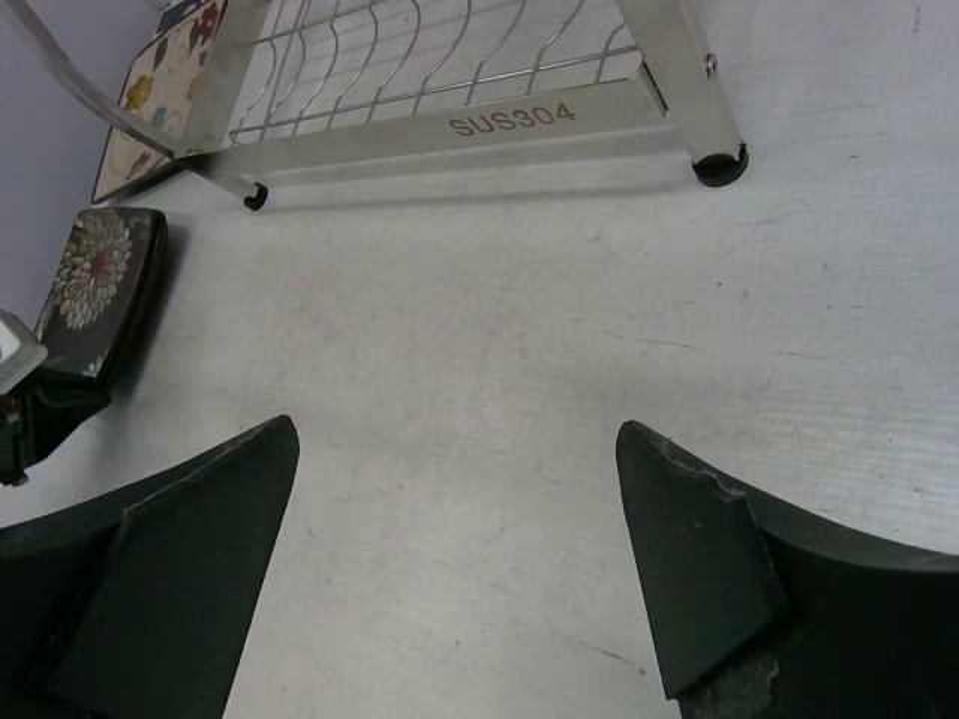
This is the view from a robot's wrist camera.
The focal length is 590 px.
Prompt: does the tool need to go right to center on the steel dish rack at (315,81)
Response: no

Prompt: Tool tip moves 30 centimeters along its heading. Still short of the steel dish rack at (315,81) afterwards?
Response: yes

